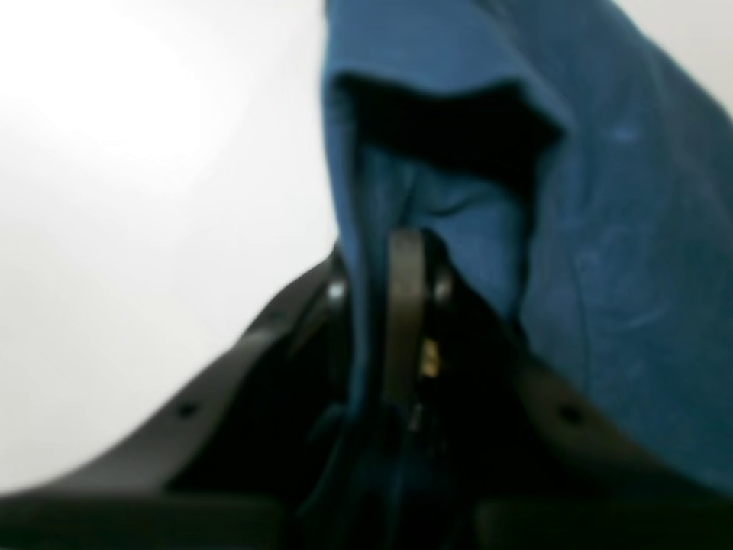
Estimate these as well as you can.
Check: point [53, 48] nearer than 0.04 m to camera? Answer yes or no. no
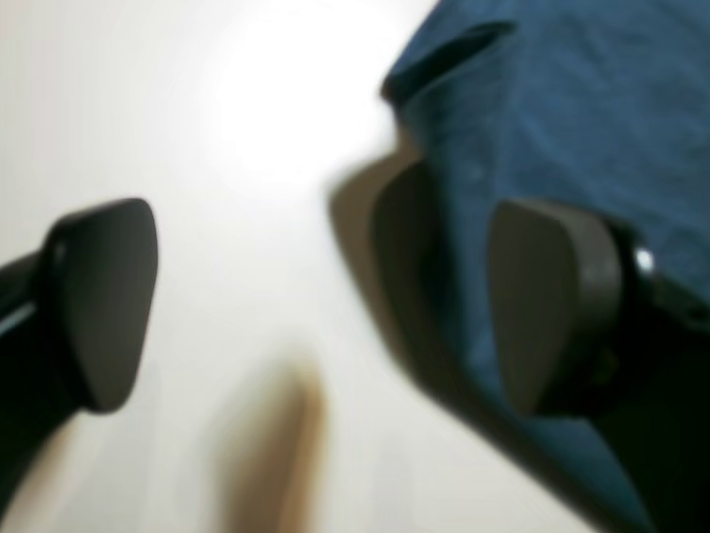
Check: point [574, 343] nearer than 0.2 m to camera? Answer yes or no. yes
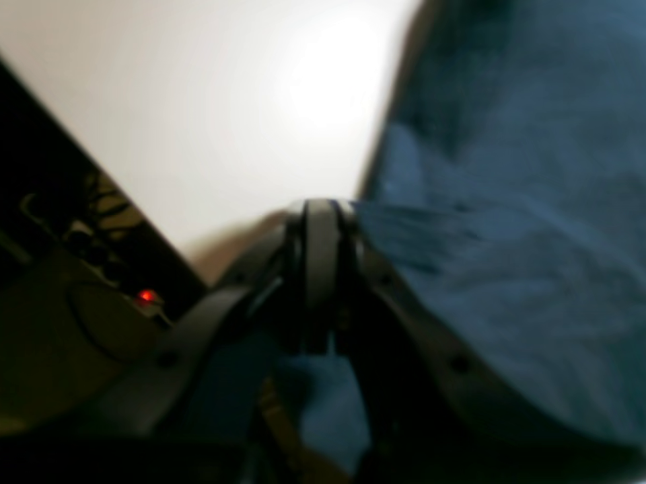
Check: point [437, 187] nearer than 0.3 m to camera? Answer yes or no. yes
